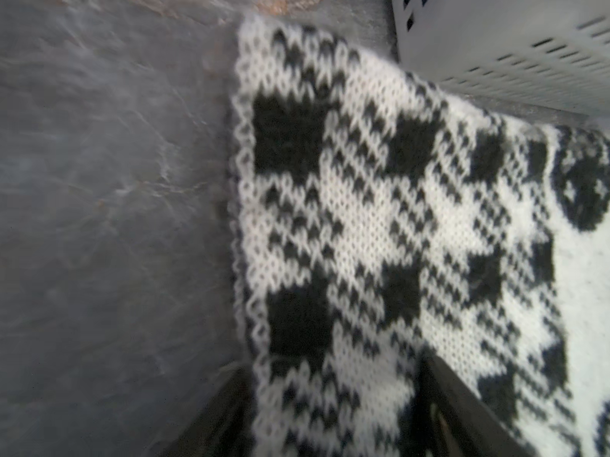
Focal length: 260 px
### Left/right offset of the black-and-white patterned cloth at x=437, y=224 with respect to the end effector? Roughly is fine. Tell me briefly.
About 4 centimetres right, I think.

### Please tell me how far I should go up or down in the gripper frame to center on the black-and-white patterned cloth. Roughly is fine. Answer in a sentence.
It's 4 centimetres up.

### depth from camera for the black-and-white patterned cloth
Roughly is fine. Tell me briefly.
About 10 centimetres.

